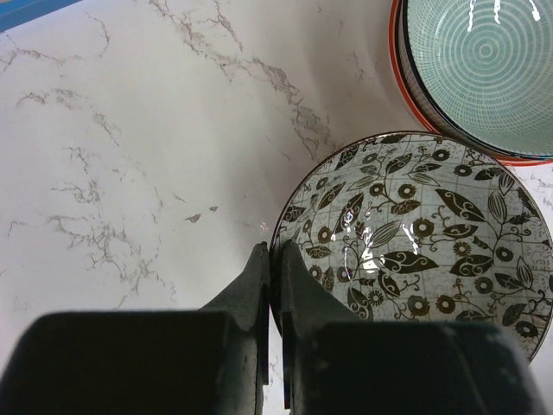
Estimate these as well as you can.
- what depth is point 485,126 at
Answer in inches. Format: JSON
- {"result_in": 6.6}
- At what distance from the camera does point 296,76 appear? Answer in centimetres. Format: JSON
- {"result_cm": 20.8}
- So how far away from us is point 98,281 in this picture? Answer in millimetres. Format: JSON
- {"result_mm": 225}
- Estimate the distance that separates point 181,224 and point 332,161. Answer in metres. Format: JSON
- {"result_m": 0.120}
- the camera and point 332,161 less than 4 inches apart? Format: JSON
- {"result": false}
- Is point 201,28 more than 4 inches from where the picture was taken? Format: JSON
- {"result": true}
